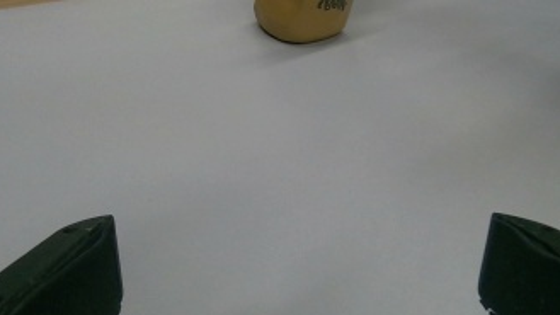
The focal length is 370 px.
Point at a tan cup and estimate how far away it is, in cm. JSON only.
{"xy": [297, 21], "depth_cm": 29.5}
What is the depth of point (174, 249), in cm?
16.1
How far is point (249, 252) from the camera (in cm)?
16.4
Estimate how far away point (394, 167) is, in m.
0.213
